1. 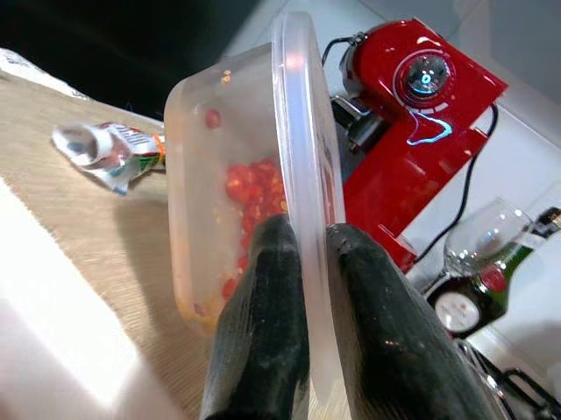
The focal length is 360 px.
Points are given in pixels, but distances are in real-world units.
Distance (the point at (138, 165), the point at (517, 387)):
555 mm.
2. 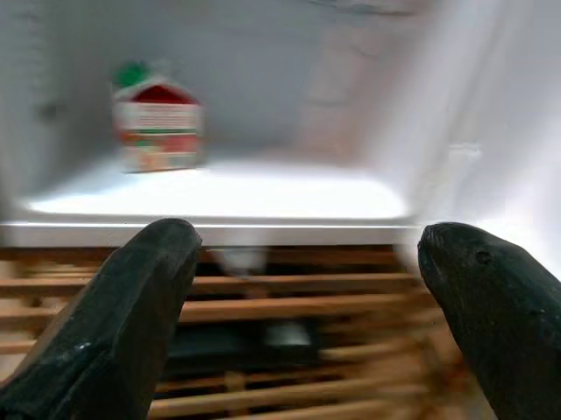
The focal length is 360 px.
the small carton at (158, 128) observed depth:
337 mm.
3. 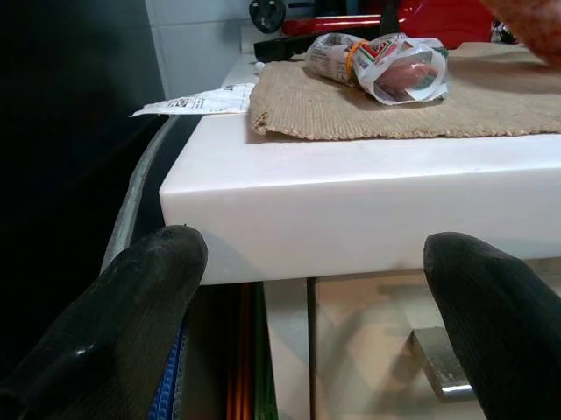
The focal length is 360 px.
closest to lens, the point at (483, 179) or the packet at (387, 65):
The point at (483, 179).
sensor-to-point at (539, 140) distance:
131 mm.
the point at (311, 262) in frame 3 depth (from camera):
124 mm.
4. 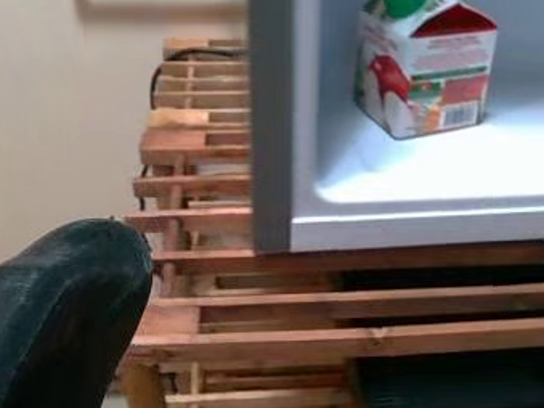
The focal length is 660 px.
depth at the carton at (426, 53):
405 mm.
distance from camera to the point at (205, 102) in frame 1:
159 mm.
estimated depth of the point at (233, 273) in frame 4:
403 mm.
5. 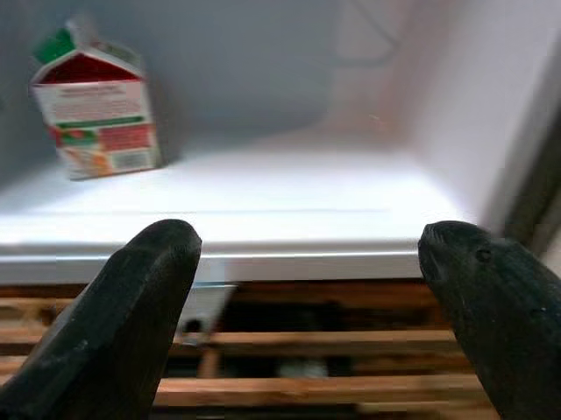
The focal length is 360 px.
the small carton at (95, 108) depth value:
243 mm.
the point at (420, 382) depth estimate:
186 mm.
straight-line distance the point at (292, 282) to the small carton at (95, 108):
182 mm.
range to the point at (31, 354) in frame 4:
65 mm.
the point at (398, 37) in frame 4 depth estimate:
404 mm.
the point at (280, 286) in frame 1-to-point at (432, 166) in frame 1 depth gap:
369 mm.
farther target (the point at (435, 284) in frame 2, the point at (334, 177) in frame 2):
The point at (334, 177) in frame 2.
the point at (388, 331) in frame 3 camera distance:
160 mm.
